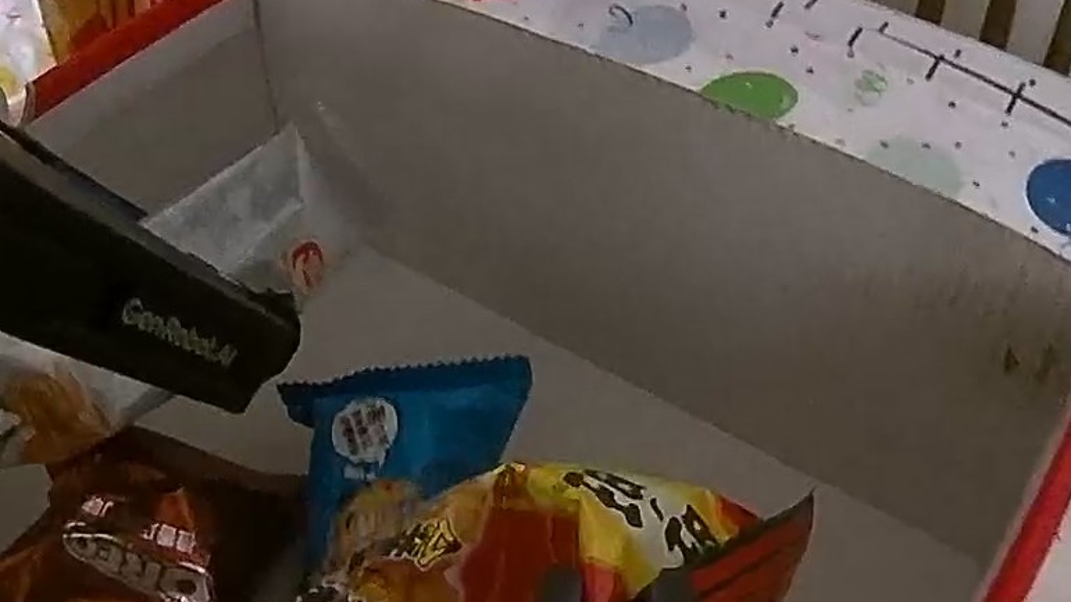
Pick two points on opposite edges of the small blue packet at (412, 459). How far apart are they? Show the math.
Physical size ≈ 5.4 cm
Edge pixels: (308, 477), (507, 443)
Size in the image = √((507 − 308)² + (477 − 443)²) = 202 px
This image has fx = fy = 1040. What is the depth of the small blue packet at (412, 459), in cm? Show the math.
Depth = focal length × physical size / size in the image = 1040 × 5.4 / 202 = 27.8 cm
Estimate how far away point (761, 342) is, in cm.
27.2
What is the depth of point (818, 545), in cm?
27.7
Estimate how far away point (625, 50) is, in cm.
45.0
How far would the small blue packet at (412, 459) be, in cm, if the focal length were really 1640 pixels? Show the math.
Depth = focal length × physical size / size in the image = 1640 × 5.4 / 202 = 43.8 cm
